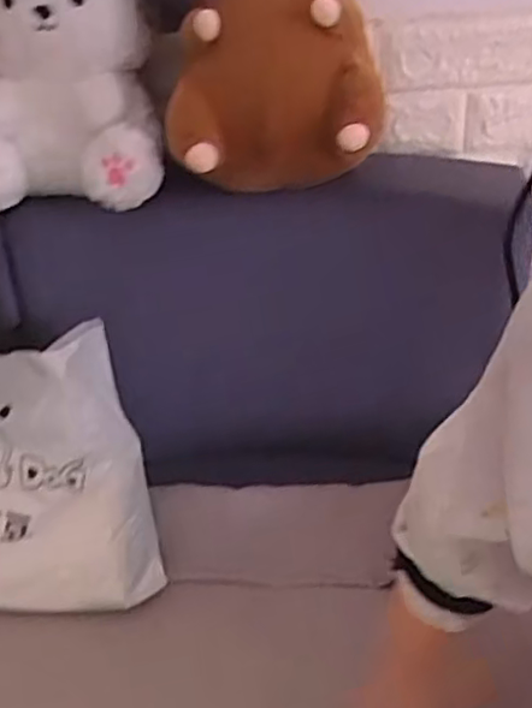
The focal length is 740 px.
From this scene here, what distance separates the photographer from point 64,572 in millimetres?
770

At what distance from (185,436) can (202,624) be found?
0.806 ft

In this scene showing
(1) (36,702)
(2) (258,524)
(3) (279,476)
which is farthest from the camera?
(3) (279,476)

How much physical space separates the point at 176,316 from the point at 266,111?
280mm

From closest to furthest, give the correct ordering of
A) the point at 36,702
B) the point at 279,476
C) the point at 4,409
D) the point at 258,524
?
1. the point at 36,702
2. the point at 4,409
3. the point at 258,524
4. the point at 279,476

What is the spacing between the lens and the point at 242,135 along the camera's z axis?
2.305 ft

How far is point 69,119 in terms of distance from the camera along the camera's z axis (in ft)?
2.453

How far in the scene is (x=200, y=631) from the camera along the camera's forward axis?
0.752 metres

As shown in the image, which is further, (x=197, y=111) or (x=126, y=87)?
(x=126, y=87)

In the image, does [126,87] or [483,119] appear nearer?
[126,87]

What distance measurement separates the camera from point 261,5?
66.8 cm

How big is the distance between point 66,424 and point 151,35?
374 millimetres

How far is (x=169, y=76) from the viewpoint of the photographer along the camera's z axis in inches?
34.84

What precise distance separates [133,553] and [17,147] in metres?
0.434

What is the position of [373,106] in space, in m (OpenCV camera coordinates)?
(0.097, -0.225, 0.700)

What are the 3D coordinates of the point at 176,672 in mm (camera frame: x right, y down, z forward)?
(-89, 316, 716)

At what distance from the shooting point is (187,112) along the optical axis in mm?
690

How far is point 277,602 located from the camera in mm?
798

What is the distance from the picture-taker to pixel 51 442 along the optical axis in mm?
721

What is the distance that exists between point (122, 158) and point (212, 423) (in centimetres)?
35.4

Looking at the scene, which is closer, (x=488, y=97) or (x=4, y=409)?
(x=4, y=409)

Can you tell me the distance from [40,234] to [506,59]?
1.739 ft

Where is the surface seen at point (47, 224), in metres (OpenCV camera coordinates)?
(-0.232, -0.136, 0.793)
